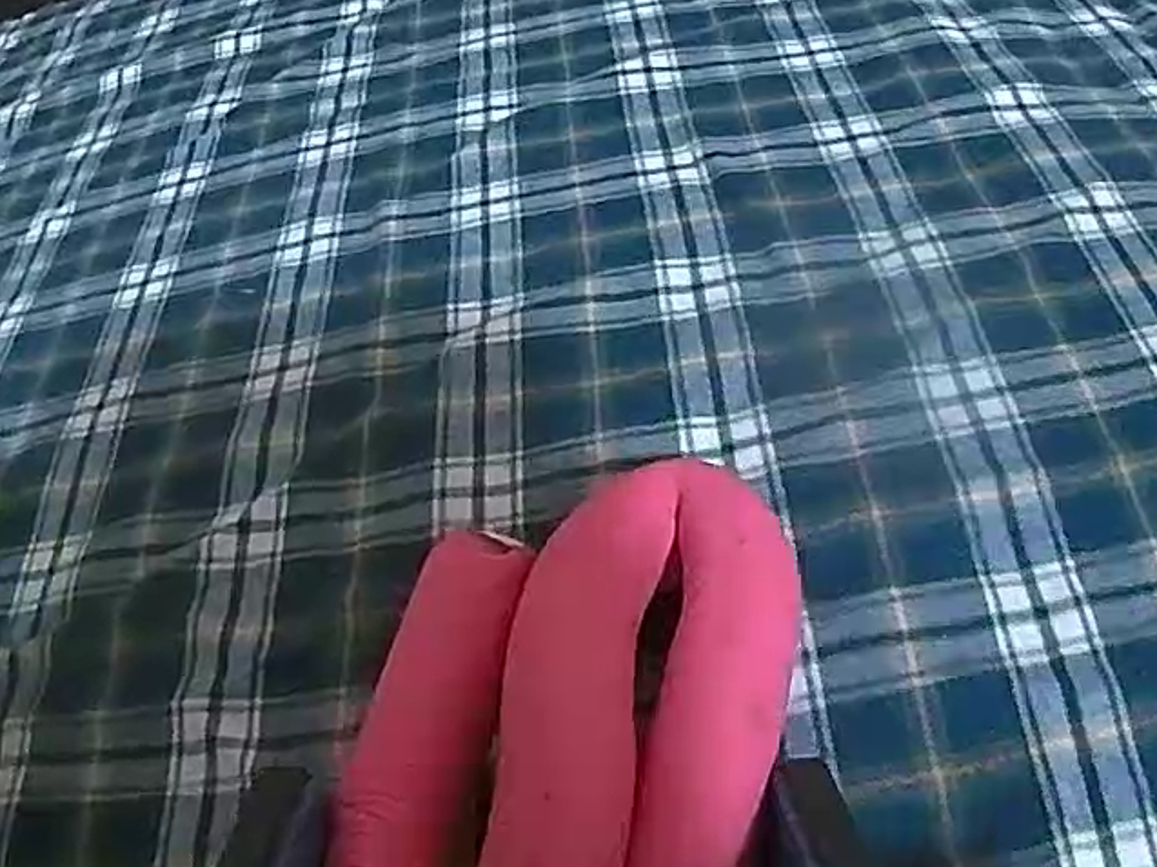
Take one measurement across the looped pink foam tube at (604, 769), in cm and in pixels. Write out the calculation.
True size ≈ 4.4 cm
Endpoints: (367, 721), (760, 802)
Size in pixels = √((760 − 367)² + (802 − 721)²) = 401 px
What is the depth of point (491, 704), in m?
0.125
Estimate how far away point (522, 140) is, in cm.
23.4
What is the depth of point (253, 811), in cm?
10.5
